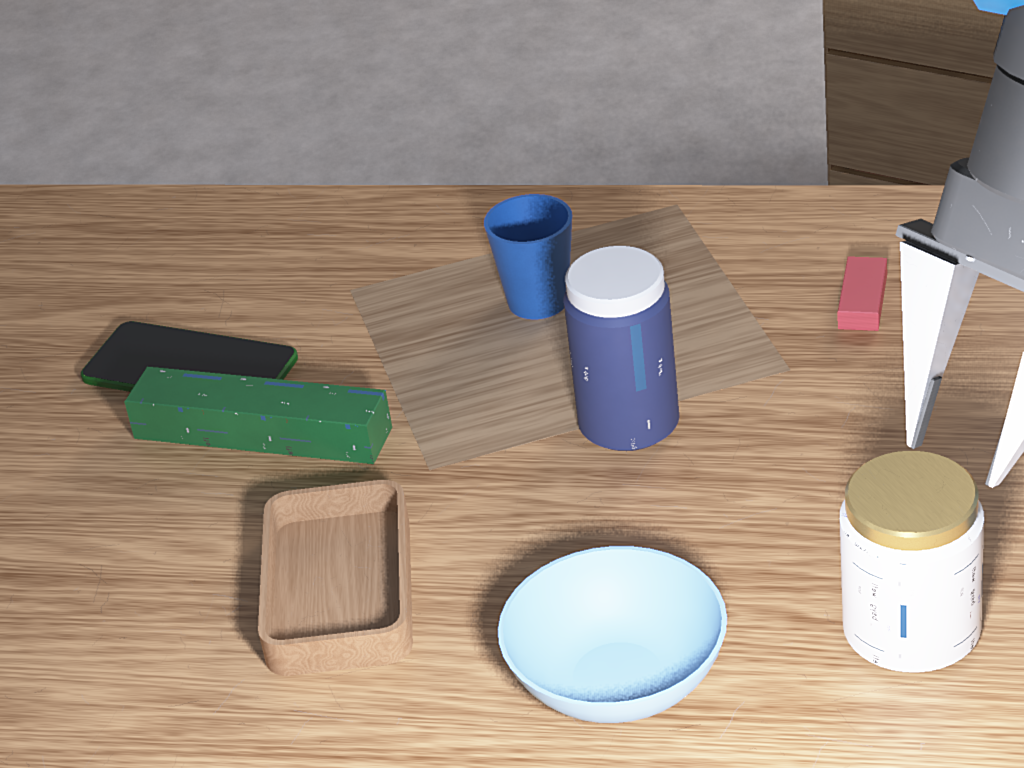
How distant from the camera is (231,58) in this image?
3.682 meters

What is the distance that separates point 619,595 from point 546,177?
185.5 centimetres

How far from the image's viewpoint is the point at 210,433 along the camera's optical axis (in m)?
1.697

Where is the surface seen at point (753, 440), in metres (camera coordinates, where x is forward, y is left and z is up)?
(1.645, -0.171, -0.040)

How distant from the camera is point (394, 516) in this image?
5.307ft

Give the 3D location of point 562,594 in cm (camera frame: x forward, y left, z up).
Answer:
(149.9, -3.3, -13.6)

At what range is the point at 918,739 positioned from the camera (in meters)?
1.406

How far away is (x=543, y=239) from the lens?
173.4 cm

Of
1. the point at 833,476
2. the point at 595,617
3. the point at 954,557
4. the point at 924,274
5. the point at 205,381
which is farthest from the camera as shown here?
the point at 205,381

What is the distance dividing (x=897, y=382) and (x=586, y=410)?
9.10 inches

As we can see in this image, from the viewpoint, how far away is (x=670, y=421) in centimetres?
164.5

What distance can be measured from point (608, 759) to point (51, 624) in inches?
16.01

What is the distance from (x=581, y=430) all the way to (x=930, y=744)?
1.238 ft

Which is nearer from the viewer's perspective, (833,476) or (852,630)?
(852,630)

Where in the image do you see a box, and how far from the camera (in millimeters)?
[260, 414], 1671 millimeters

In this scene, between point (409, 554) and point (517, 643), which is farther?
point (409, 554)

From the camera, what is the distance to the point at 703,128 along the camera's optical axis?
3.366 meters

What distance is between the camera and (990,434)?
5.322ft

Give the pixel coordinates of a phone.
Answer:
[182,354]
